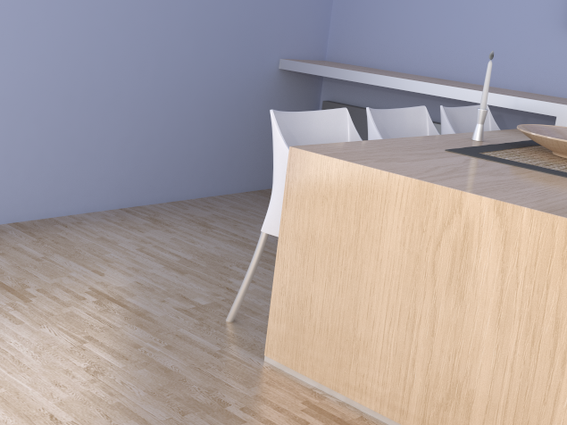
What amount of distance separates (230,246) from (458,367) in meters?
1.80

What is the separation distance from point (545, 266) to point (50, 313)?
167cm

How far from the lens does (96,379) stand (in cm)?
236

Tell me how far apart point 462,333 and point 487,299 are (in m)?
0.12

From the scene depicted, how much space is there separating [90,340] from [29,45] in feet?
5.29

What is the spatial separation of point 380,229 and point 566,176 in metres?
0.66

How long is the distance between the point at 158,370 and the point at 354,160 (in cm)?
88

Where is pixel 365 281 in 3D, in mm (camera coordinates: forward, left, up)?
(2330, -237, -199)

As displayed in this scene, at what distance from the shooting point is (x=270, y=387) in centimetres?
246

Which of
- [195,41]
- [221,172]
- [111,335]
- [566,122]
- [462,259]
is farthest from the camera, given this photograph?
[221,172]

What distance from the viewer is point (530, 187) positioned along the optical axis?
7.39ft

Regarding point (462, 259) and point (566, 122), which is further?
point (566, 122)

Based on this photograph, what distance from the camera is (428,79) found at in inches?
179

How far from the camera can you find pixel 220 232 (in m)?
4.02

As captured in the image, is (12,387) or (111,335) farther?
(111,335)

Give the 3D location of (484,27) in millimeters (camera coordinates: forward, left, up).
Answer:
(4484, -1133, 1047)

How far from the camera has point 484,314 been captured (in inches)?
82.5

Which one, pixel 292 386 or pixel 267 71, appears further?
pixel 267 71

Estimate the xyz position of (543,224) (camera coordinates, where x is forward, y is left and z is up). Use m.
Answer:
(1.96, -0.63, -0.03)

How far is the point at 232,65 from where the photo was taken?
4587 millimetres

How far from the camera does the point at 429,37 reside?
15.5 feet

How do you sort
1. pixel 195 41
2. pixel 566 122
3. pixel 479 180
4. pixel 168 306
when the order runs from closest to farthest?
1. pixel 479 180
2. pixel 168 306
3. pixel 566 122
4. pixel 195 41

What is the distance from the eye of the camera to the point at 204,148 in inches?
181
